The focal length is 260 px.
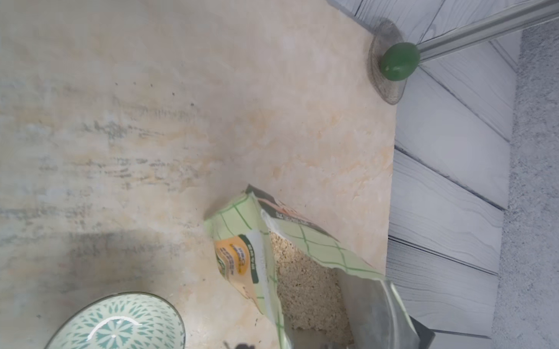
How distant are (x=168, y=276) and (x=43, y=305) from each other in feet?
0.366

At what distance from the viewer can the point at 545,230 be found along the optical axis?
1.652 feet

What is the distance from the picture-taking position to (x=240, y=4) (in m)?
0.364

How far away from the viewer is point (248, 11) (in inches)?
14.63

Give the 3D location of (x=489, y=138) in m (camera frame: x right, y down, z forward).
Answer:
(0.443, -0.067, 0.555)

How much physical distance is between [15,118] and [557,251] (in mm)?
832

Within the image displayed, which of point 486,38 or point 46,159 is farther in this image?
point 486,38

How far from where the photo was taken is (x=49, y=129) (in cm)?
23.5

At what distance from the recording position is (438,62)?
600 mm

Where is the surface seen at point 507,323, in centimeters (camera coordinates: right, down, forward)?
(49.3, 30.3, 52.8)

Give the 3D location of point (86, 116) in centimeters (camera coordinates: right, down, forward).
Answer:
(-18.6, -5.1, 25.2)

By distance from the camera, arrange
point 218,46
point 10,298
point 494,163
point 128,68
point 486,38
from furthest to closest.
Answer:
1. point 494,163
2. point 486,38
3. point 218,46
4. point 128,68
5. point 10,298

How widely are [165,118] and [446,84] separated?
0.590 metres

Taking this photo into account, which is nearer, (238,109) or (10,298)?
(10,298)

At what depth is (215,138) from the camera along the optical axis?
337mm

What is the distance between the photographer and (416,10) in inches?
20.93

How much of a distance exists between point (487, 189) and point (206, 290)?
60.2 cm

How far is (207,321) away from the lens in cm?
32.6

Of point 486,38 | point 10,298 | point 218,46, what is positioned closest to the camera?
point 10,298

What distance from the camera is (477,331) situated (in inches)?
21.91

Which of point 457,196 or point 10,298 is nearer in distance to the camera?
point 10,298

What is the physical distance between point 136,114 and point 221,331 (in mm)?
282

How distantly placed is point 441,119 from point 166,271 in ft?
2.050
